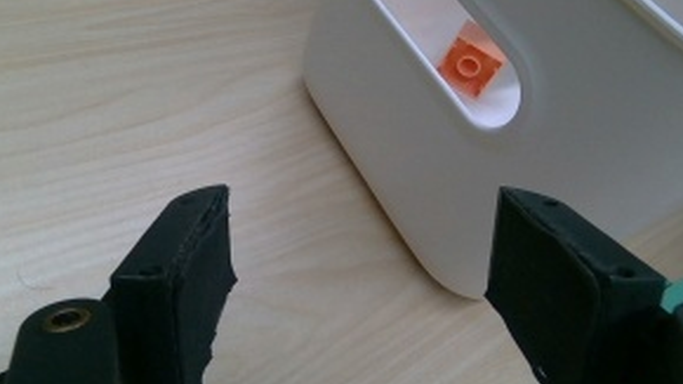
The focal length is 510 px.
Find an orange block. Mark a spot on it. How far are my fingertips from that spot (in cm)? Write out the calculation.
Where the fingertips would meet: at (366, 229), depth ≈ 11.2 cm
Orange block: at (474, 60), depth ≈ 29.8 cm
Ahead = object depth − fingertip depth = 29.8 − 11.2 = 18.6 cm
Right of the fingertips ≈ 8.1 cm
Down from the fingertips ≈ -8.8 cm
Distance = √(ahead² + right² + down²) = √(18.6² + 8.1² + (-8.8)²) = 22.1 cm
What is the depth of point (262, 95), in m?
0.271
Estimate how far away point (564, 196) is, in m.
0.156
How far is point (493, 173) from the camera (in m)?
0.172
